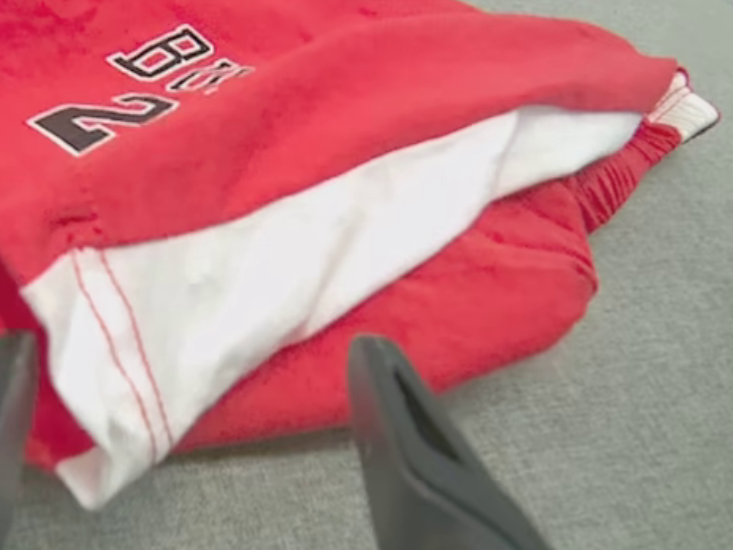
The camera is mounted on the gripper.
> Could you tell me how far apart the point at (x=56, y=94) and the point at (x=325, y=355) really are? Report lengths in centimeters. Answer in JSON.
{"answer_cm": 8.3}
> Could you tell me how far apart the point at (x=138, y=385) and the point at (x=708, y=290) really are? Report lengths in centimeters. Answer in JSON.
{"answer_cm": 21.1}
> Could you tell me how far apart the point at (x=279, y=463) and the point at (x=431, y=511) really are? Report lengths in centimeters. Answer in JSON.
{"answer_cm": 7.3}
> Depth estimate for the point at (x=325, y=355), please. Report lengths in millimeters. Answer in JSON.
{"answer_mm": 151}
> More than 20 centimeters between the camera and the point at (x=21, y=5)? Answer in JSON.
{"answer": false}
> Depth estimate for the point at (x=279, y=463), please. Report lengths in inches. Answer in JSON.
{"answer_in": 5.9}
